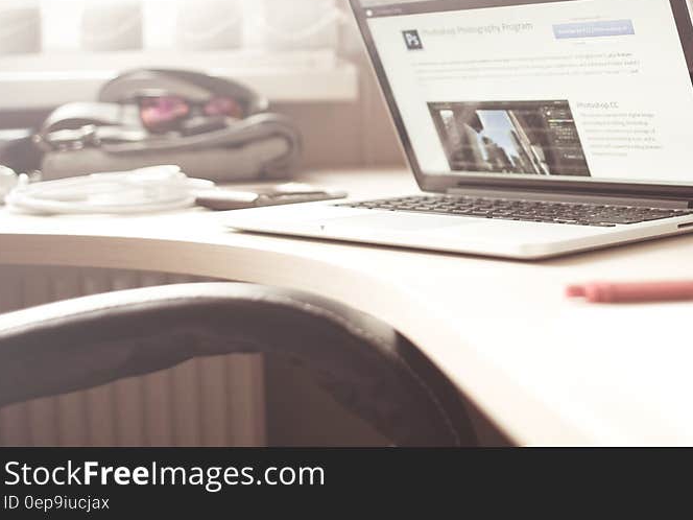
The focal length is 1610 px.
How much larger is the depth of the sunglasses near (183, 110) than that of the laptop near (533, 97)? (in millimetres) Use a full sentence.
The difference in camera distance, the sunglasses near (183, 110) minus the laptop near (533, 97), is 376 mm.
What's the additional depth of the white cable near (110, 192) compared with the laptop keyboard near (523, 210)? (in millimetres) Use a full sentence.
Relative to the laptop keyboard near (523, 210), the white cable near (110, 192) is further back by 181 mm.
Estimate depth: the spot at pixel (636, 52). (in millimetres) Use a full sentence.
Relative to the camera, the spot at pixel (636, 52) sits at a depth of 1068 mm.
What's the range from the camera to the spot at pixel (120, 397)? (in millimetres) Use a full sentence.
Along the camera's viewing axis, the spot at pixel (120, 397) is 1665 mm out.
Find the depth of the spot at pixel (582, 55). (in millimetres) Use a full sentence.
Measured from the camera, the spot at pixel (582, 55) is 1102 mm away.
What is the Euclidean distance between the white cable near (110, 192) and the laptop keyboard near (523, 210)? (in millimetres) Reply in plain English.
Straight-line distance, the white cable near (110, 192) to the laptop keyboard near (523, 210): 366 mm.
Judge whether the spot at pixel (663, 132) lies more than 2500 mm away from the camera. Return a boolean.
False
